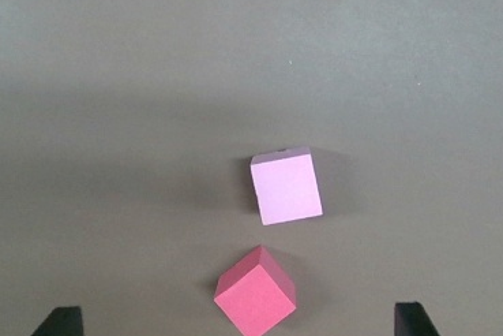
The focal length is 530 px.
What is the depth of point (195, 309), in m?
0.582
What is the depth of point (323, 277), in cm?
57.4
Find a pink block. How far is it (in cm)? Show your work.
Location: (286, 185)
Opposite edges: (255, 191), (315, 179)
Size in the image = √((315 - 255)² + (191 - 179)²) = 61 px
True size ≈ 5.9 cm
Distance from the camera = focal length · true size / size in the image = 530 · 5.9 / 61 = 51.3 cm
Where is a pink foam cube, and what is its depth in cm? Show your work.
Location: (255, 292)
Opposite edges: (227, 317), (284, 271)
Size in the image = √((284 - 227)² + (317 - 271)²) = 73 px
True size ≈ 7.2 cm
Distance from the camera = focal length · true size / size in the image = 530 · 7.2 / 73 = 52.3 cm
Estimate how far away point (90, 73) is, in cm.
56.0
